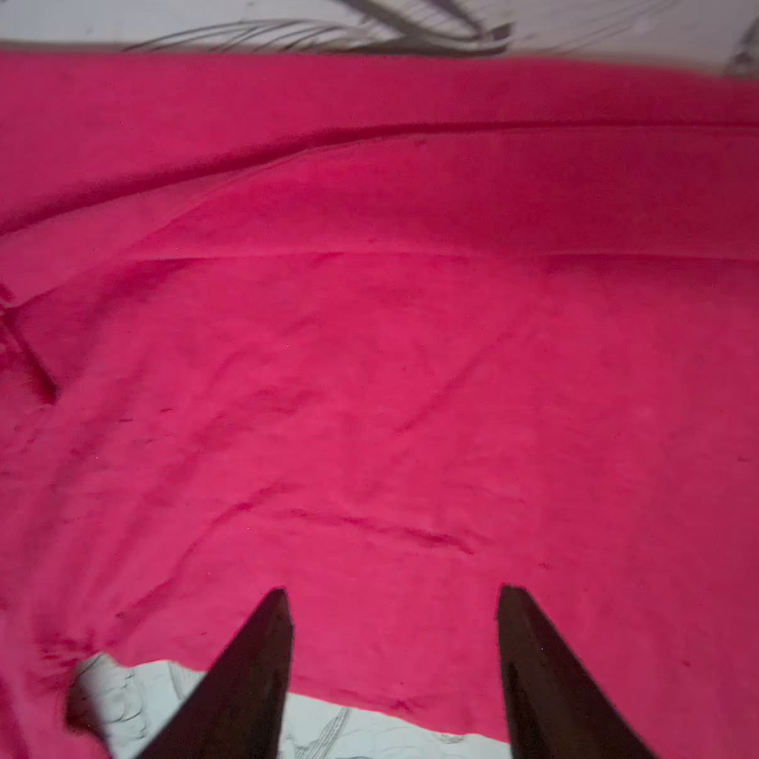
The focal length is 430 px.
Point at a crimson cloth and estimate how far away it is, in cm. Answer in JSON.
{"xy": [385, 336], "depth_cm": 20.2}
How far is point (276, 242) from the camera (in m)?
0.194
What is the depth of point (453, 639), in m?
0.236
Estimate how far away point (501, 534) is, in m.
0.219
